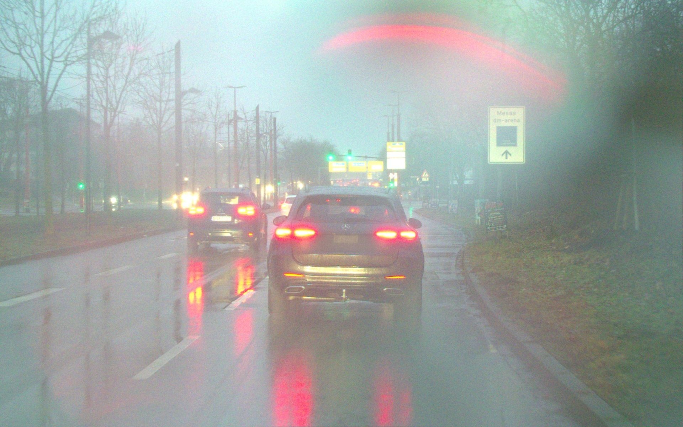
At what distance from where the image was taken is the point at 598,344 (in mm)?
11321

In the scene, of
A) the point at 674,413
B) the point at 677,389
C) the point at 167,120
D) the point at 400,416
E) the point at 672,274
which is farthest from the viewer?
the point at 167,120

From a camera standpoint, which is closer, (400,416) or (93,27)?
(400,416)

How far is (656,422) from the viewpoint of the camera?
7.88 m

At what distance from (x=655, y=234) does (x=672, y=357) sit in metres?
11.4

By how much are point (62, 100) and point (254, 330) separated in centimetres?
2035

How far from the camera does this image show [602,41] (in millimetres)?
35388

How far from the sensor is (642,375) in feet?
32.1

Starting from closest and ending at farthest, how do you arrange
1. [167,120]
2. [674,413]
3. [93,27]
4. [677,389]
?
[674,413] < [677,389] < [93,27] < [167,120]

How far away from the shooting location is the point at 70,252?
28.7 metres

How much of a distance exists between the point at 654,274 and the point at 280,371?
7.00 metres

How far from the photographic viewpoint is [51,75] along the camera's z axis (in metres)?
32.1

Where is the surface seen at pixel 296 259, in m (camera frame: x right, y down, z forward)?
(-0.48, 0.56, 13.67)

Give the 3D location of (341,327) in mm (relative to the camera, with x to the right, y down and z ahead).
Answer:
(25, 1317, 13606)

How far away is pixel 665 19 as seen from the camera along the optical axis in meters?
34.7

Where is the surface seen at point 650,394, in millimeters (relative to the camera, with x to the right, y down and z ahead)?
(2222, 1313, 8704)

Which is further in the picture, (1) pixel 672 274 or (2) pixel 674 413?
(1) pixel 672 274

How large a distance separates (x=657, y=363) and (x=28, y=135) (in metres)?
21.0

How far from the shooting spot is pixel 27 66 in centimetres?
2826

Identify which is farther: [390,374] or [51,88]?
[51,88]

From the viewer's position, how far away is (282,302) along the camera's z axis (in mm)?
13682

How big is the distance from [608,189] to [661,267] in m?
17.6

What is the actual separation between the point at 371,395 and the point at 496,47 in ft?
78.1
